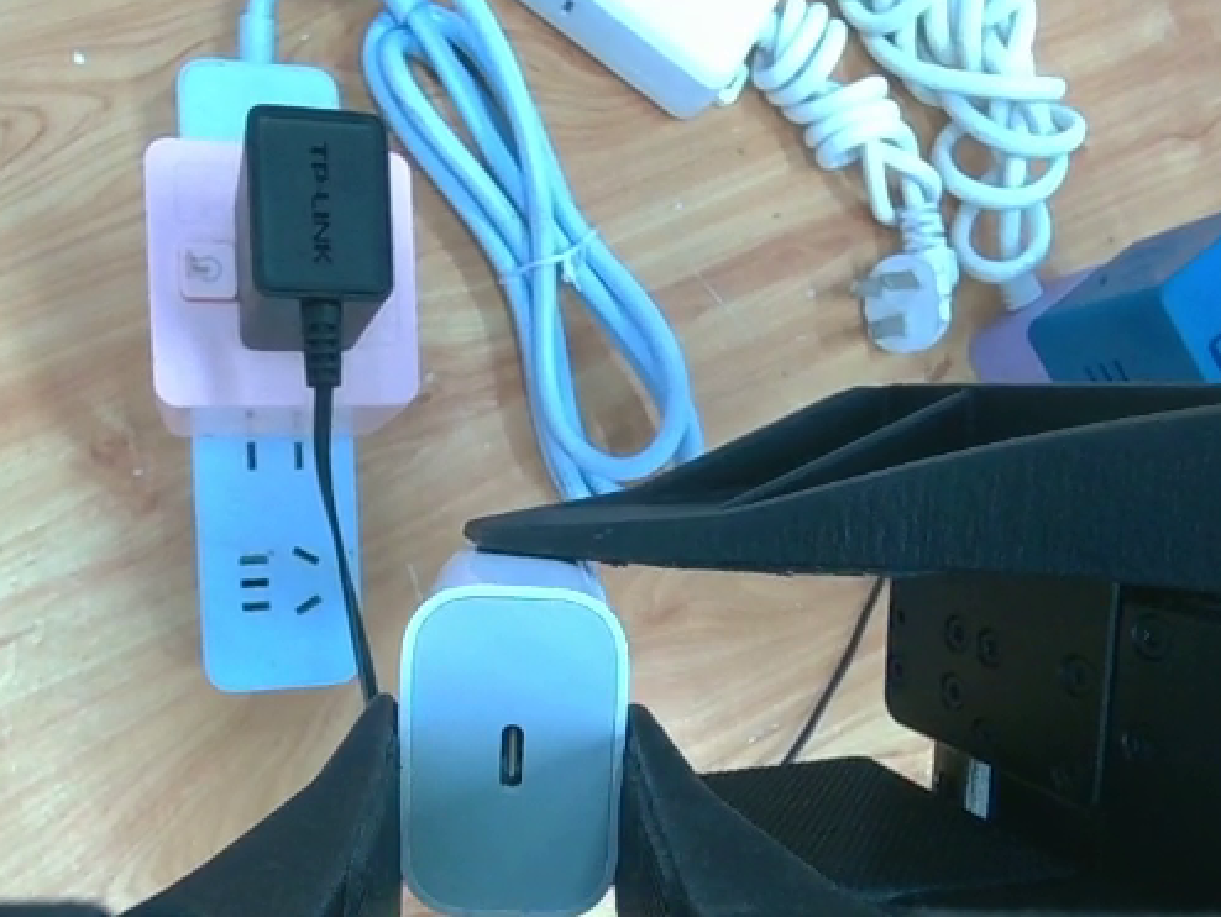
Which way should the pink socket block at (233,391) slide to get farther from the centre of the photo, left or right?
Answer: left
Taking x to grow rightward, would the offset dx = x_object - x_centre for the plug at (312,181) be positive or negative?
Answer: negative
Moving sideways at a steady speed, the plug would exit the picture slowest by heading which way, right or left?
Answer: right
